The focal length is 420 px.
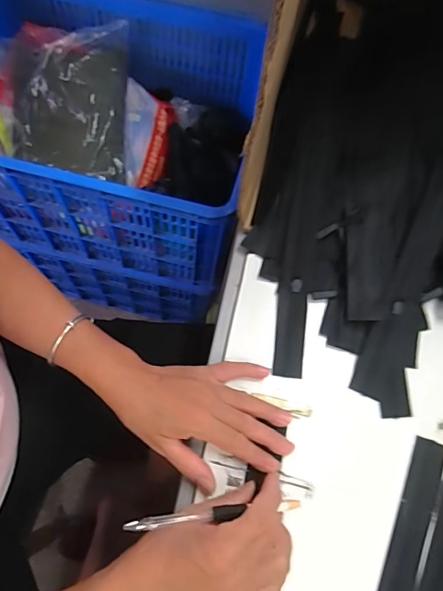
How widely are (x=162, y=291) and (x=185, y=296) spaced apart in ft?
0.18

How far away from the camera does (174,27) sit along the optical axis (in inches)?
32.58

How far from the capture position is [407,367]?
1.431 feet

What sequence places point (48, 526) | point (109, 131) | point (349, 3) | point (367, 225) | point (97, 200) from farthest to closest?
point (48, 526)
point (109, 131)
point (97, 200)
point (349, 3)
point (367, 225)

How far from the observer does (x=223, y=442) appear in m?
0.37

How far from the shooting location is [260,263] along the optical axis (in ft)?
1.53

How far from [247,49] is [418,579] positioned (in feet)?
2.85

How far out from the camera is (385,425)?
413mm

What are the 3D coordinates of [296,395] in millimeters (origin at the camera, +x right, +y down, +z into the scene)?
(73, 99, 417)

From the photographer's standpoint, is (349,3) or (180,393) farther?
(349,3)

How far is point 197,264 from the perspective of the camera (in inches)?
33.19

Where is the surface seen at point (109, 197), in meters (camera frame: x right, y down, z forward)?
(-0.180, -0.153, 0.678)

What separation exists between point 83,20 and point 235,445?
849 millimetres

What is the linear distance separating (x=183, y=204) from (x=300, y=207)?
22.5cm

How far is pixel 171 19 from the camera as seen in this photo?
814 millimetres

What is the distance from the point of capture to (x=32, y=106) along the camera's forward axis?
0.80 metres

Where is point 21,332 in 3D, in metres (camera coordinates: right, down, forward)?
(-0.199, 0.038, 0.408)

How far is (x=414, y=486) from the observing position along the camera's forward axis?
394 mm

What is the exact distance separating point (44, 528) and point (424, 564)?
0.88 m

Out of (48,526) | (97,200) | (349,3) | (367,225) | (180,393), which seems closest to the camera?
(180,393)

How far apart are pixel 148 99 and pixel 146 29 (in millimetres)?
125

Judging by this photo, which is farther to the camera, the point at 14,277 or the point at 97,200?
the point at 97,200

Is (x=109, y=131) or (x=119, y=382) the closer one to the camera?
(x=119, y=382)
